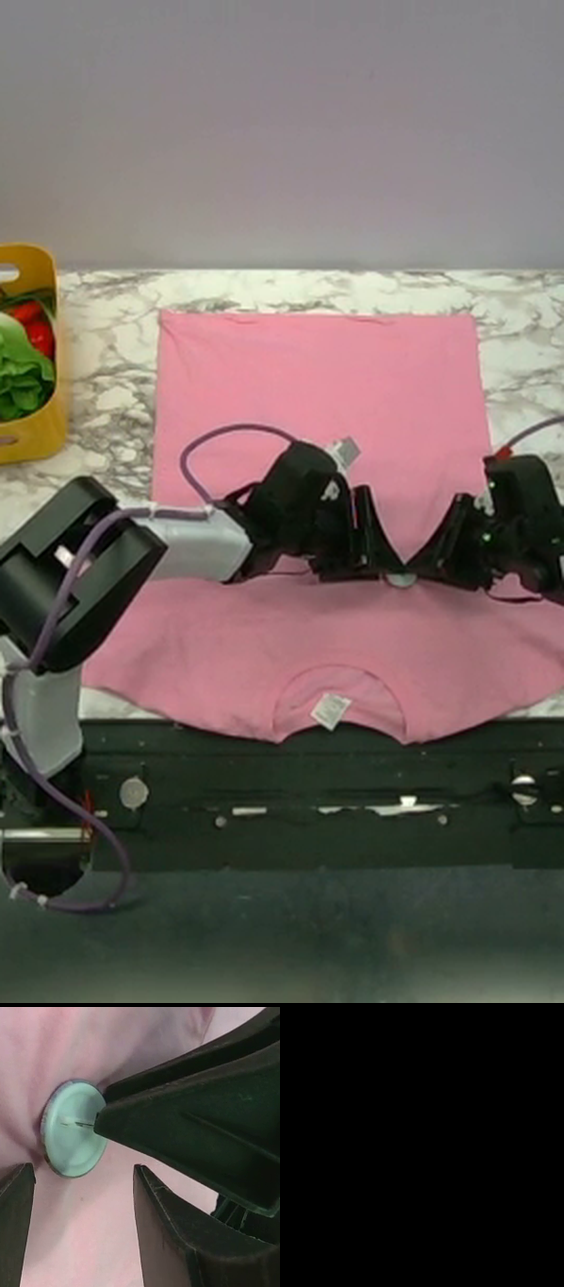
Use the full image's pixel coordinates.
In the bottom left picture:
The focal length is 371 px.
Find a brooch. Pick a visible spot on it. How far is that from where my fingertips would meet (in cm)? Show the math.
Where the fingertips would meet: at (81, 1173), depth ≈ 14.9 cm
Brooch: at (74, 1129), depth ≈ 16.2 cm
Forward = object depth - fingertip depth = 16.2 - 14.9 = 1.3 cm
Right of the fingertips ≈ -0.4 cm
Down from the fingertips ≈ -1.8 cm
Total distance = √(forward² + right² + down²) = √(1.3² + (-0.4)² + (-1.8)²) = 2.3 cm
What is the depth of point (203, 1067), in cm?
16.3
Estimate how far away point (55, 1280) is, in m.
0.189
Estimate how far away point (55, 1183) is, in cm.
16.9
